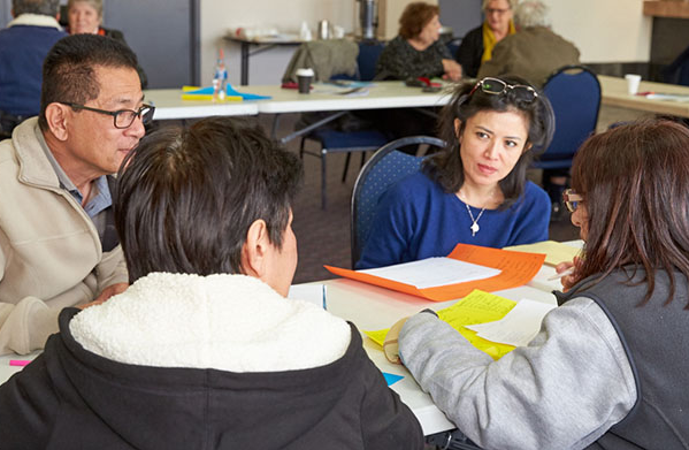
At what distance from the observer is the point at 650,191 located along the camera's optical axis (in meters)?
1.29

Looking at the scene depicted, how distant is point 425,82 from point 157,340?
15.2ft

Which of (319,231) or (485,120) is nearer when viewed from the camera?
(485,120)

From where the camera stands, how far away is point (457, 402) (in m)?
1.33

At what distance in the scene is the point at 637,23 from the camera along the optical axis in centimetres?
916

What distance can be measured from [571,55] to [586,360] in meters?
4.10

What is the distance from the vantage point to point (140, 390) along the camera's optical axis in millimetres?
993

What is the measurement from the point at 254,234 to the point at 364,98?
3.80m

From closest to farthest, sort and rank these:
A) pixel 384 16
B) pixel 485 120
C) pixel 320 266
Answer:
pixel 485 120 → pixel 320 266 → pixel 384 16

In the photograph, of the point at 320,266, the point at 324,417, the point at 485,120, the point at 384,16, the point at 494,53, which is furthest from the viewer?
the point at 384,16

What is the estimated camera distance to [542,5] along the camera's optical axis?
5.40m

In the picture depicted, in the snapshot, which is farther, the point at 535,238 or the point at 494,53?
the point at 494,53

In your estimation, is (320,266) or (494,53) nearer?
(320,266)

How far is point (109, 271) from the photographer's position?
1918mm

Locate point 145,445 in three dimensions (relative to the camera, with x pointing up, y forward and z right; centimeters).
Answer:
(-24, 101, -22)

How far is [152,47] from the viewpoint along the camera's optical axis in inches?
348

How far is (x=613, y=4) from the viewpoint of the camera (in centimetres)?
890

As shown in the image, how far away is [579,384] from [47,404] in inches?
27.5

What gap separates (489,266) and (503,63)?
3195mm

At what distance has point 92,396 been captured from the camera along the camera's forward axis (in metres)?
1.02

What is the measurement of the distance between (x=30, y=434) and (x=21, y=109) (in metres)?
3.34

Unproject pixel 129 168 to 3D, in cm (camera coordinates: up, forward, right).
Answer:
(7, 110, -26)

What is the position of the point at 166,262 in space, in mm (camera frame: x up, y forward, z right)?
(-44, 1071, -209)
